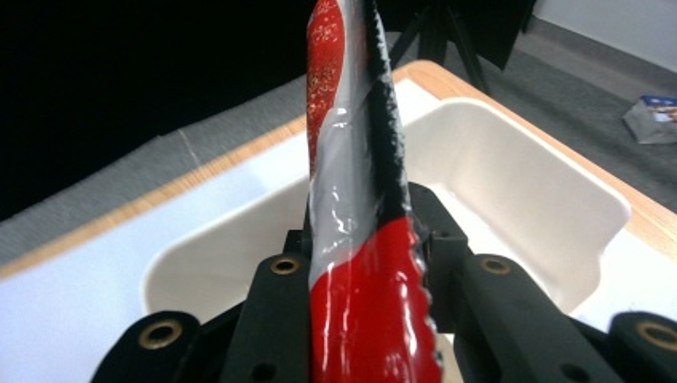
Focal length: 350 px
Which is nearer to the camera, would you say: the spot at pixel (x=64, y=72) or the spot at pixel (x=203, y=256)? the spot at pixel (x=203, y=256)
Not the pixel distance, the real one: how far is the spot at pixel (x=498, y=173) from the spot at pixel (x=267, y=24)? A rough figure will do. about 1.12 m
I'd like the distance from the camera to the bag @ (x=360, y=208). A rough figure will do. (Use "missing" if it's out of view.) about 0.07 m
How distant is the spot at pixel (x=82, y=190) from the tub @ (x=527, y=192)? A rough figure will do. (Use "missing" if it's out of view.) about 1.38 m
